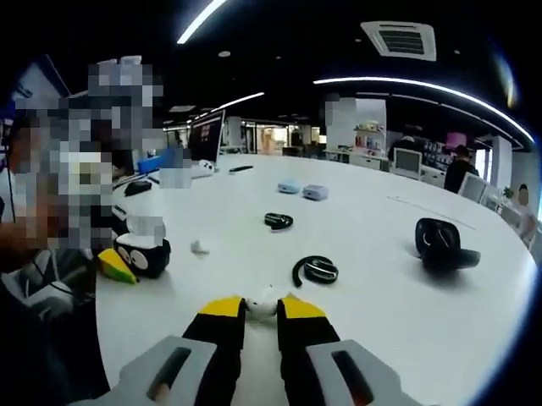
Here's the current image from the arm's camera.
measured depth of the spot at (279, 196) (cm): 38.2
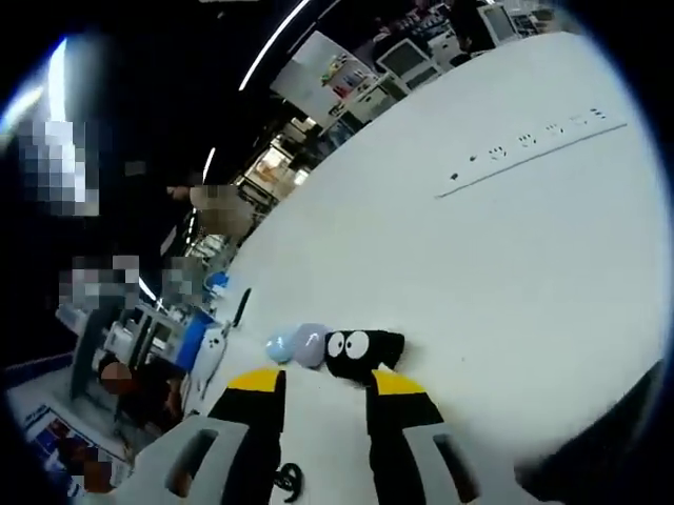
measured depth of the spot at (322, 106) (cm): 410.8
